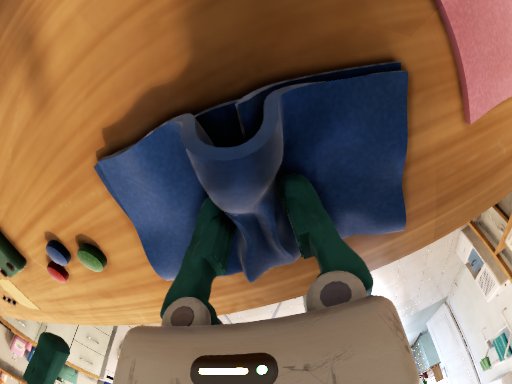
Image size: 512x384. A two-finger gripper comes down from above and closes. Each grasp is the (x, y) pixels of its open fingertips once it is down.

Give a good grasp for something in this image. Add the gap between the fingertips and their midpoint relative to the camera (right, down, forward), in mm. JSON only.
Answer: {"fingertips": [[92, 272], [98, 234]], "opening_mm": 69, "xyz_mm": [-141, 56, 161]}

